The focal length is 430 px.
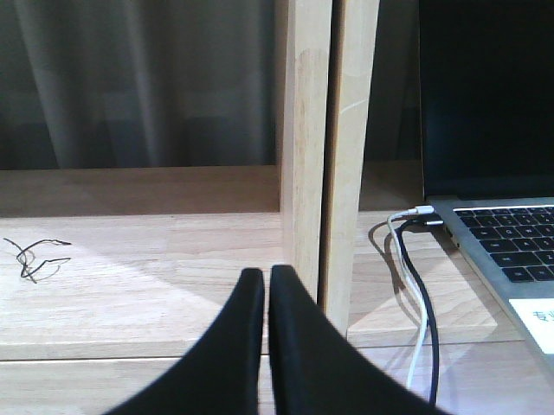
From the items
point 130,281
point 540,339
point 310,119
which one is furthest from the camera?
point 130,281

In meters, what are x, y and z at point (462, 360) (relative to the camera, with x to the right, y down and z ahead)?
(0.145, 0.128, 0.325)

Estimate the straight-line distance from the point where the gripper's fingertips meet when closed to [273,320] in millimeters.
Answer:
24

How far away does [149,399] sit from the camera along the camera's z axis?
6.2cm

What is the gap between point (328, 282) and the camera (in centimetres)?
29.4

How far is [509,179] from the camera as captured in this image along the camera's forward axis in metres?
0.465

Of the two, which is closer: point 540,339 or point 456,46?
point 540,339

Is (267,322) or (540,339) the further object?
(540,339)

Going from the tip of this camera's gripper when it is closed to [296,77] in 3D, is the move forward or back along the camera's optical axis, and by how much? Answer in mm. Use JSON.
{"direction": "forward", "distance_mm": 105}

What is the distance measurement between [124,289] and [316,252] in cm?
17.5

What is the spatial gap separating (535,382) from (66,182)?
52.5 centimetres

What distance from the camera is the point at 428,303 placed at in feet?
1.065

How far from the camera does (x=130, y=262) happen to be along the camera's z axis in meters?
0.387

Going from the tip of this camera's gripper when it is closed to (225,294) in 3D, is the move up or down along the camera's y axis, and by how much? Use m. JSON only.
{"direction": "down", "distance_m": 0.055}

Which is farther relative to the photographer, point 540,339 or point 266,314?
point 540,339

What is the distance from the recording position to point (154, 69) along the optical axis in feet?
1.930

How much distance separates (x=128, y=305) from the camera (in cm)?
33.8

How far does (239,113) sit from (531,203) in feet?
1.246

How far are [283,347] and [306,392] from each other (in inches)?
0.70

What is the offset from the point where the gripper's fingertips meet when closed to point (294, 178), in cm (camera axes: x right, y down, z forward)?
(1.5, -3.6, 13.1)

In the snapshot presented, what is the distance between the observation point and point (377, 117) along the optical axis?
0.616m

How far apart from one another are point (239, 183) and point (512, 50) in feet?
1.074

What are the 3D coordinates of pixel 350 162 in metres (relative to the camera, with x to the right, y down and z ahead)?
(0.048, -0.015, 0.252)

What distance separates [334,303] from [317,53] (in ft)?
0.567

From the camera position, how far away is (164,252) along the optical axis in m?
0.399

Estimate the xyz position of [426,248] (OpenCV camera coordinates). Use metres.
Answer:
(0.147, 0.056, 0.403)

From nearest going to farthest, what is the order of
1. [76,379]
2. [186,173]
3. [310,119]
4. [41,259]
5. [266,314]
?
[266,314] → [310,119] → [76,379] → [41,259] → [186,173]
